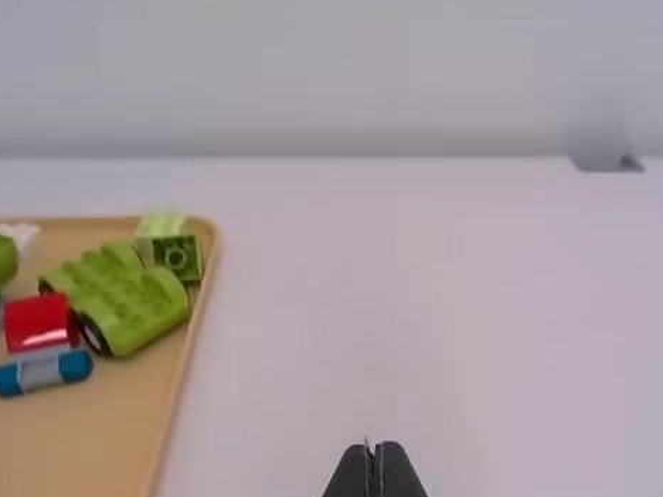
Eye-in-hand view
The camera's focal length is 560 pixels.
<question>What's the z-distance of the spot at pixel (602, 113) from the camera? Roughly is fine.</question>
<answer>about 55 centimetres</answer>
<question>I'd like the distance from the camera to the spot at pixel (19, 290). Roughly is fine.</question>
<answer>about 39 centimetres</answer>
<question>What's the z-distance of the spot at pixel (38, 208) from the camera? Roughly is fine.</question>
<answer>about 48 centimetres</answer>
